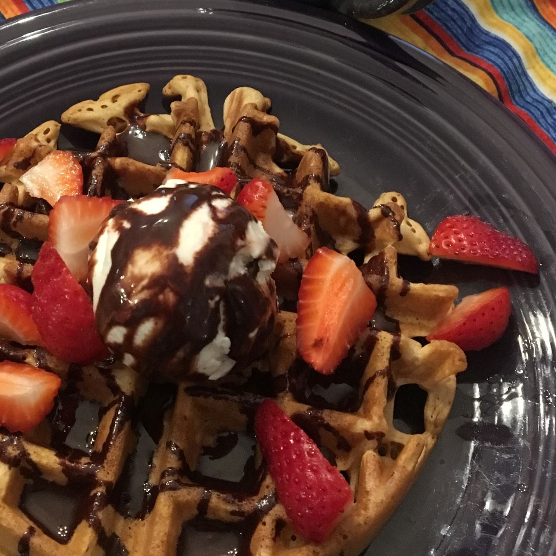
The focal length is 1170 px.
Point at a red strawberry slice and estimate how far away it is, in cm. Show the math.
Position in the image: (301, 474)
Endpoints: (263, 402), (330, 532)
Size in pixels = sqrt((330 - 263)**2 + (532 - 402)**2) = 146 px
True size ~ 4.0 cm
Distance = focal length * true size / size in pixels = 1170 * 4.0 / 146 = 32.1 cm
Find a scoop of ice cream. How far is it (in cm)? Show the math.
Position in the image: (183, 284)
Endpoints: (163, 185), (204, 377)
Size in pixels = sqrt((204 - 163)**2 + (377 - 185)**2) = 196 px
True size ~ 5.6 cm
Distance = focal length * true size / size in pixels = 1170 * 5.6 / 196 = 33.4 cm
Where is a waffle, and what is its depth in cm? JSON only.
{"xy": [181, 443], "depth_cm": 34.2}
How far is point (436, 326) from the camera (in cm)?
36.6
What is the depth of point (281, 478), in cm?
32.8
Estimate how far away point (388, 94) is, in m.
0.420
